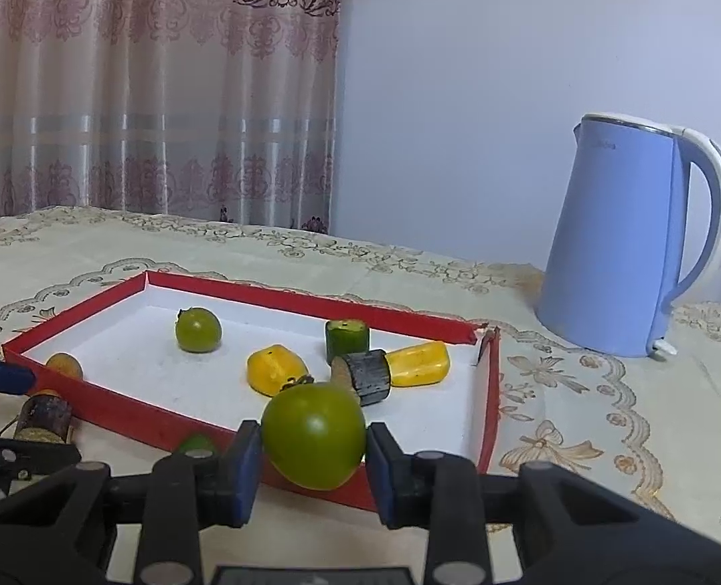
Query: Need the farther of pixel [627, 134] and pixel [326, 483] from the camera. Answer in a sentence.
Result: That would be pixel [627, 134].
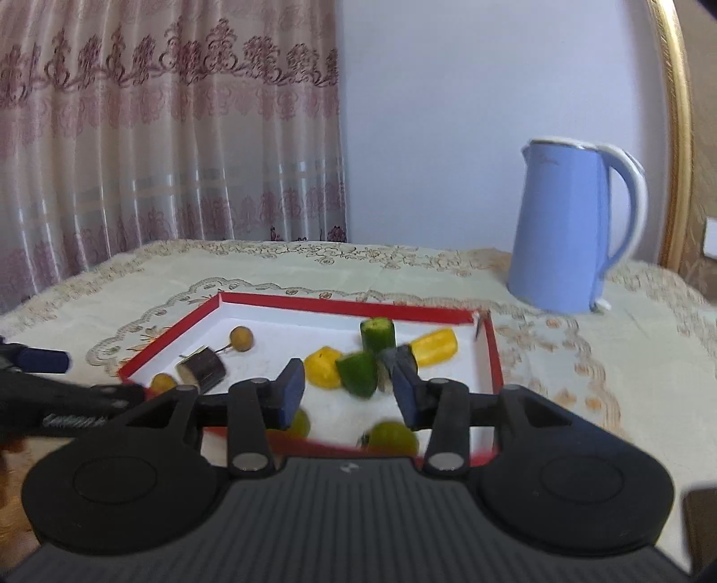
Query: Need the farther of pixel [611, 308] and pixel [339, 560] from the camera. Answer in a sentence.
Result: That would be pixel [611, 308].
